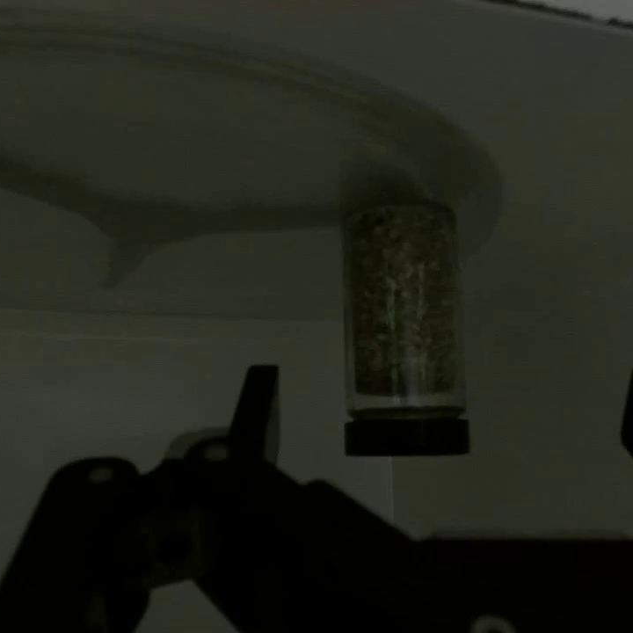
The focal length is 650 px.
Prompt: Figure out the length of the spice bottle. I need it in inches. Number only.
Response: 3.3

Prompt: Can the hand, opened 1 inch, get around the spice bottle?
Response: No.

